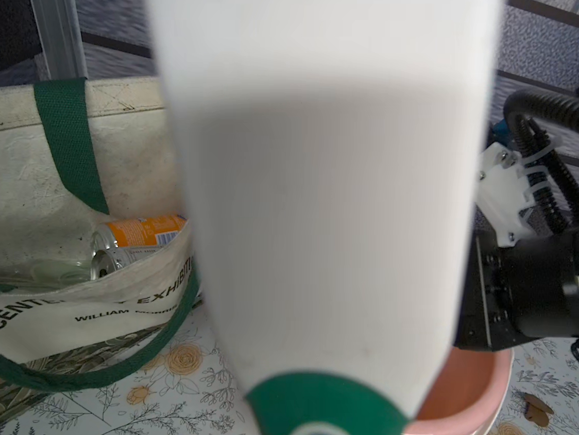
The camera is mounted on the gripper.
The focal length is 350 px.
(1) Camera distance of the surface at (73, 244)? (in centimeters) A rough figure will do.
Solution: 42 centimeters
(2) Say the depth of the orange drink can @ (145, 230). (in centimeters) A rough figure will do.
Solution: 44 centimeters
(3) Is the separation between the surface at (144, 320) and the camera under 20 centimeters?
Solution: no
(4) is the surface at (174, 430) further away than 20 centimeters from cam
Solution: yes
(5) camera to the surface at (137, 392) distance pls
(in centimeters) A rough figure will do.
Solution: 37 centimeters
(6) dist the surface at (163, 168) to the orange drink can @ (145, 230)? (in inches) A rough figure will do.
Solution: 3 inches
